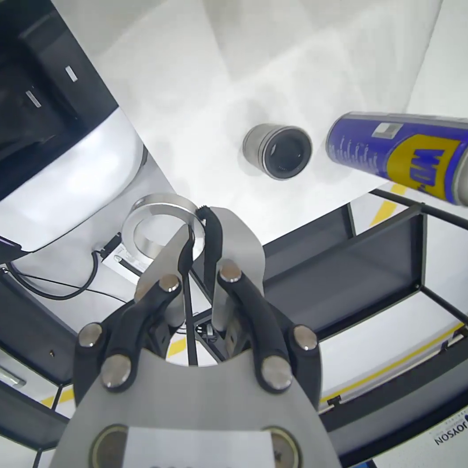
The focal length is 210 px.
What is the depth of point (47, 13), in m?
0.41
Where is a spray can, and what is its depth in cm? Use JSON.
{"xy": [414, 156], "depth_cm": 15.6}
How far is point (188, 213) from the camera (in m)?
0.12
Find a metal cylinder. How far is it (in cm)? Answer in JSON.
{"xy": [280, 150], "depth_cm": 20.0}
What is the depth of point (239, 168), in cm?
27.3
